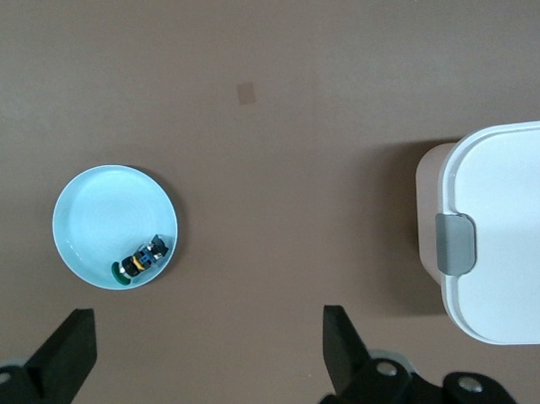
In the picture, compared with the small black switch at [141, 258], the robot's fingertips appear lower.
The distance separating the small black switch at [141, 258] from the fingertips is 39.9 cm.
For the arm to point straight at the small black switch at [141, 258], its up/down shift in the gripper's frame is 9.4 cm down.
